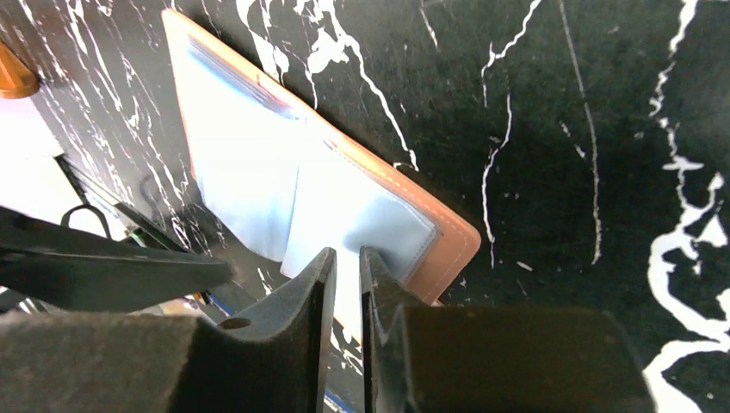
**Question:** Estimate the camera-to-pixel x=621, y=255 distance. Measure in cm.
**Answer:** 8.9 centimetres

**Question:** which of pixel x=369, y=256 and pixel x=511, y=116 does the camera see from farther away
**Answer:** pixel x=369, y=256

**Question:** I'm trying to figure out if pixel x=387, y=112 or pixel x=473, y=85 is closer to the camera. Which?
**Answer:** pixel x=473, y=85

